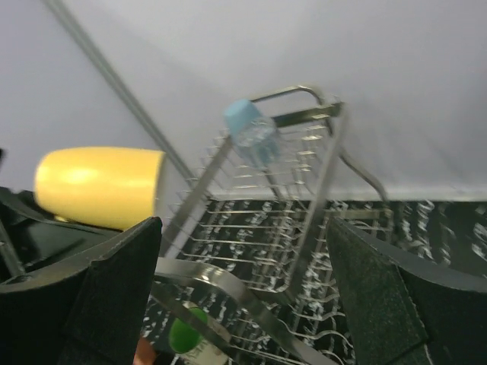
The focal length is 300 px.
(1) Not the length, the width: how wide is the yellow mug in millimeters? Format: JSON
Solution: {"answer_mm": 68}
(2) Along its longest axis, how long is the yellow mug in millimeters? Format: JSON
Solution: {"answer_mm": 102}
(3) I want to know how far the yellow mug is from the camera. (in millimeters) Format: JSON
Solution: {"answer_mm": 245}
